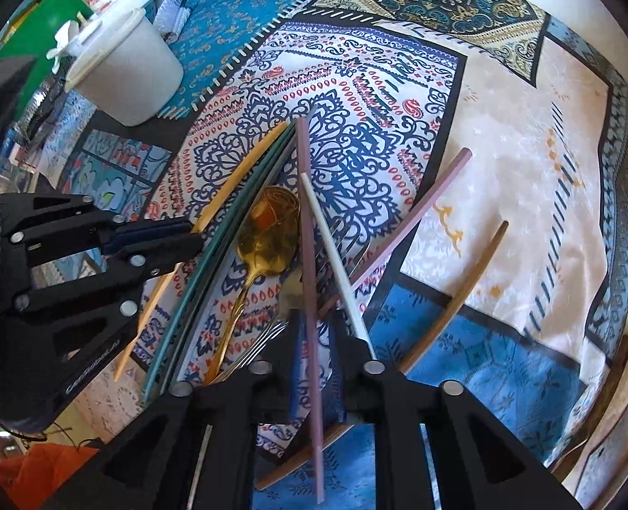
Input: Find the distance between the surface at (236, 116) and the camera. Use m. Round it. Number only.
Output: 0.16
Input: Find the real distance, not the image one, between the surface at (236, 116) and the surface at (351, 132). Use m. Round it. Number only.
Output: 0.08
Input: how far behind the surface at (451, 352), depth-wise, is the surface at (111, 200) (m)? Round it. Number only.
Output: 0.05
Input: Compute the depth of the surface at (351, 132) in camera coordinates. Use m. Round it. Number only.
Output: 0.14
